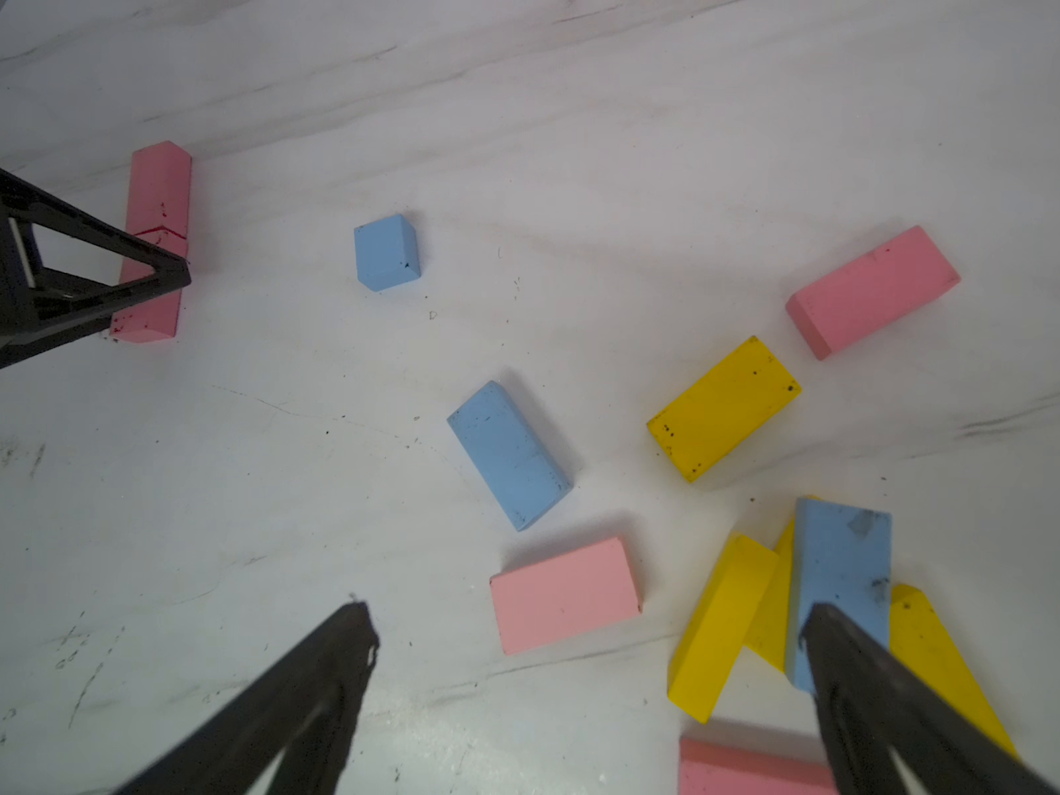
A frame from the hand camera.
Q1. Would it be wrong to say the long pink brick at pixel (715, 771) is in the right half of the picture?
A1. no

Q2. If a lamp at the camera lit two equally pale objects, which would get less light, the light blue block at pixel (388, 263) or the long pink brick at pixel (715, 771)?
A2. the light blue block

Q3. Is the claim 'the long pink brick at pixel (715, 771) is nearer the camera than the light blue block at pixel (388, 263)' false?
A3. no

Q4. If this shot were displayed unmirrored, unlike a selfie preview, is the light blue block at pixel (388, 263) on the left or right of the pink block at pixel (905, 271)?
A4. left

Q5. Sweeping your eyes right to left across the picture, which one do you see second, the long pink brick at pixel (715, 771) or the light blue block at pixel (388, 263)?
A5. the light blue block

